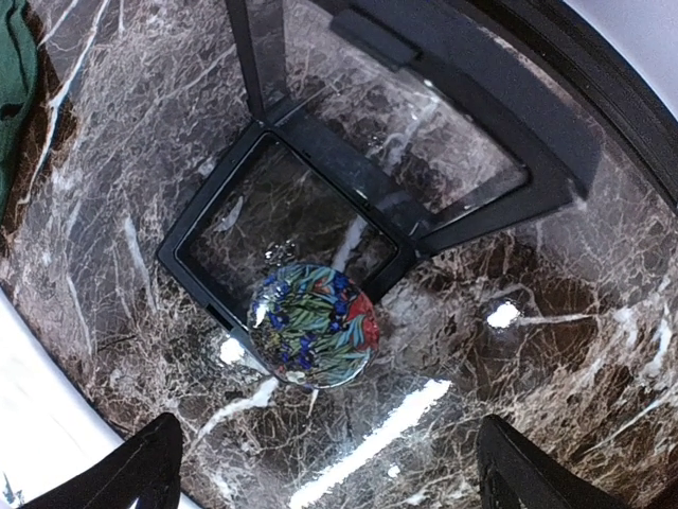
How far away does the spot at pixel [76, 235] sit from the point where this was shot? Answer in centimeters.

The spot at pixel [76, 235] is at a depth of 14.4 centimeters.

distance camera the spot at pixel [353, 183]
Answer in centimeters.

The distance from the camera to the spot at pixel [353, 183] is 11.0 centimeters.

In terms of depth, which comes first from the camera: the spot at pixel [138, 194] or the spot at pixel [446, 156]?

Between the spot at pixel [138, 194] and the spot at pixel [446, 156], the one more in the foreground is the spot at pixel [446, 156].

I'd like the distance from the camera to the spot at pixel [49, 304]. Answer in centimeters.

Along the camera's viewing axis, the spot at pixel [49, 304] is 15.6 centimeters out.

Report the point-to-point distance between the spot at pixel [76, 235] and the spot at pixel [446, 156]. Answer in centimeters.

The straight-line distance between the spot at pixel [76, 235] and the spot at pixel [446, 156] is 16.3 centimeters.

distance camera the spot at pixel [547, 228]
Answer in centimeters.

Measured from the camera, the spot at pixel [547, 228] is 10.9 centimeters away.

